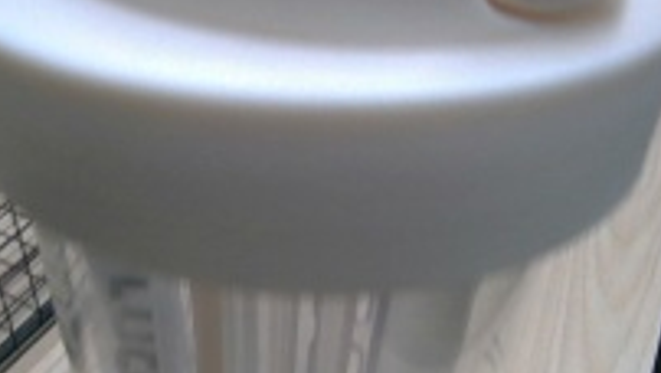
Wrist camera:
How far away from the viewer does the spot at (528, 292) sit?
Roughly 285 mm.

Which one is closer up, the spot at (31, 368) or the spot at (535, 289)?
The spot at (31, 368) is closest.

What is the distance between the camera and the spot at (577, 289)?
It's roughly 289 mm from the lens.

From the viewpoint of this shot, is the spot at (574, 348) under 600 mm away?
yes

Give the depth of the spot at (643, 319) relative to the camera.
278 mm.

If I'm looking through this camera, how far away is the spot at (567, 276)?
The spot at (567, 276) sits about 296 mm away.

